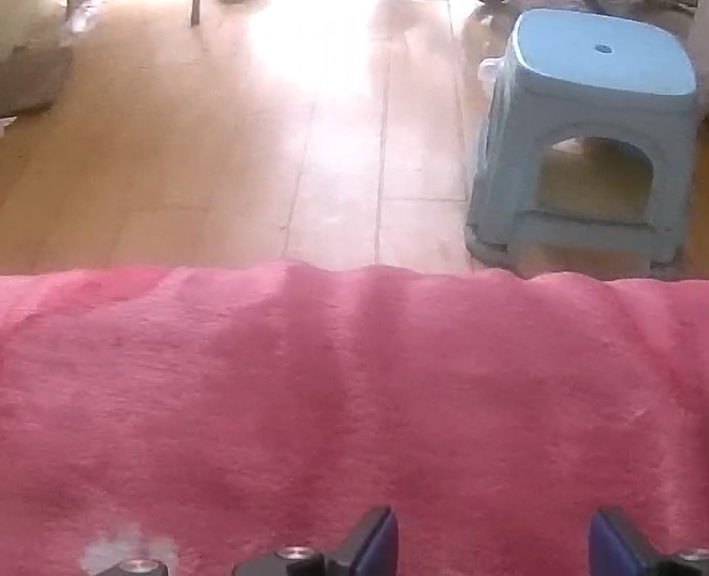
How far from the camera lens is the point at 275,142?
1210mm

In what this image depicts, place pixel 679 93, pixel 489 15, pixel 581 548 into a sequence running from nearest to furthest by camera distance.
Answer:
pixel 581 548 < pixel 679 93 < pixel 489 15

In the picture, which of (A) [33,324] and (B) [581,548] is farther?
(A) [33,324]

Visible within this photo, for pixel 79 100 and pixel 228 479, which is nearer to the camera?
pixel 228 479

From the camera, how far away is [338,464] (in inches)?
7.35

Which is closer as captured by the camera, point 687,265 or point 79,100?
point 687,265

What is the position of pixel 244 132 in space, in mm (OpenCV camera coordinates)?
(-199, -273, 1240)

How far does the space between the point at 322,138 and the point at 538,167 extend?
1.470 ft

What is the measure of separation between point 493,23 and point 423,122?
1.567 feet

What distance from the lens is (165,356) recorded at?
0.219 meters

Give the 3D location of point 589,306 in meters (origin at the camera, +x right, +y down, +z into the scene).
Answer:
(0.077, 0.006, 0.229)

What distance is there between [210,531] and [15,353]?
10.0 centimetres

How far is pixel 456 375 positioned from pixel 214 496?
7.8 cm

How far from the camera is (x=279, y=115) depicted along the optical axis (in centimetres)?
127.2

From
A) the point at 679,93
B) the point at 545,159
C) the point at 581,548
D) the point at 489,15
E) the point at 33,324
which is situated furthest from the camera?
the point at 489,15

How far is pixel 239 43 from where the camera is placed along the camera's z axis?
1.495m

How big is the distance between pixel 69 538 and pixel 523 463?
12.5cm

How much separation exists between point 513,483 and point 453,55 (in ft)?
4.482

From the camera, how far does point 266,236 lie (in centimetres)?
103.6

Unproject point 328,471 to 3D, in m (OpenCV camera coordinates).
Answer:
(-0.007, 0.048, 0.186)

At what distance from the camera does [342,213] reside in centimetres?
106.5

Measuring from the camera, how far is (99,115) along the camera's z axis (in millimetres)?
1316

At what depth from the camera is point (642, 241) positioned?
904 millimetres
